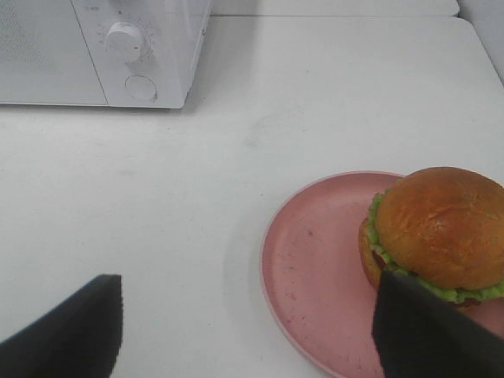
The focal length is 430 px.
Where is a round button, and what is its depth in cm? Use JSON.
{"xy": [141, 87], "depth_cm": 50.3}
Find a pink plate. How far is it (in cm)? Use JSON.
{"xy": [321, 295], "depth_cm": 37.5}
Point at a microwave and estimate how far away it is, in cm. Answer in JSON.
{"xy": [66, 52], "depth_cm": 47.7}
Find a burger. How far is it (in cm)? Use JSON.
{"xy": [444, 228], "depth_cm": 30.7}
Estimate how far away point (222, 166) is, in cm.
48.2
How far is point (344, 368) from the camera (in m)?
0.34
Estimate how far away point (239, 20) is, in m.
0.68
